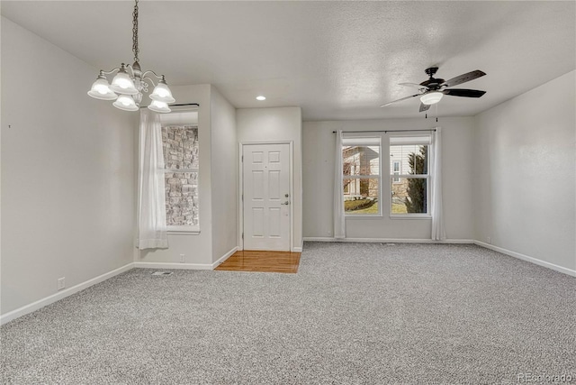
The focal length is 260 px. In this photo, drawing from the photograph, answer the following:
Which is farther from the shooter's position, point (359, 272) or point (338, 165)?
point (338, 165)

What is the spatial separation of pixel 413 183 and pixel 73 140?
614cm

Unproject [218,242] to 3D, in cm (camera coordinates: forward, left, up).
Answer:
(412, 112, -79)

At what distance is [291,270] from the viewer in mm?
3795

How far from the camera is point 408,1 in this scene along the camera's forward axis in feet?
7.09

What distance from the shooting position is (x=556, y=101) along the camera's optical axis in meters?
3.73

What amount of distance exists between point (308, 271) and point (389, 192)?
316 centimetres

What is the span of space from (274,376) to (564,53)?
459cm

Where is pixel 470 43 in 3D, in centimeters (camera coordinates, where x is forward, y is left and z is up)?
(279, -198, 161)

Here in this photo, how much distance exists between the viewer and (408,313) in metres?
2.48

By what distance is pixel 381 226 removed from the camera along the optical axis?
19.3 feet

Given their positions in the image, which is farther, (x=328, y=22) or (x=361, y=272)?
(x=361, y=272)

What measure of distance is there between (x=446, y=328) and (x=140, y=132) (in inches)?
176

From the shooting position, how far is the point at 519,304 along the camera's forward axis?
8.78 ft

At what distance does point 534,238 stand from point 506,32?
335cm

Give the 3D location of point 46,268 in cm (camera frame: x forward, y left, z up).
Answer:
(270, 254, -80)

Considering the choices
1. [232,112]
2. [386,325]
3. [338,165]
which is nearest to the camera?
[386,325]

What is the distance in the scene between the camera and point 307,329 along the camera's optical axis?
2.19 m

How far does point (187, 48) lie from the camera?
2883 millimetres

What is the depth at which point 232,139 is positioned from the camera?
16.0 ft

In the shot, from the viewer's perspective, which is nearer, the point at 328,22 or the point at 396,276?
the point at 328,22

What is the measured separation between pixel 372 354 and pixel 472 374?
24.0 inches

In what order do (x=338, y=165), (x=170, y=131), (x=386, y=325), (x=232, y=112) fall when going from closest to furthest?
1. (x=386, y=325)
2. (x=170, y=131)
3. (x=232, y=112)
4. (x=338, y=165)
